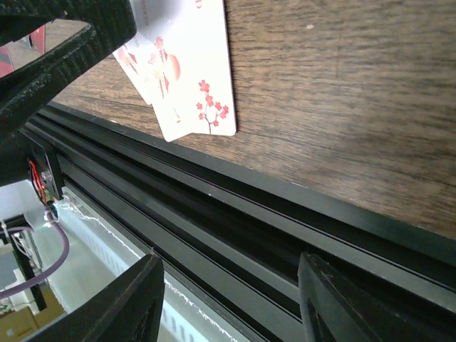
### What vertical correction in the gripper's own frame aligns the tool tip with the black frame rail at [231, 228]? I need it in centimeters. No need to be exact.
Down: 2 cm

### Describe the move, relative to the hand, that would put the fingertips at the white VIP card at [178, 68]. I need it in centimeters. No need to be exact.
Left: 2 cm, up: 6 cm, forward: 6 cm

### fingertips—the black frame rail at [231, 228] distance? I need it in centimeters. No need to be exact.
Around 6 cm

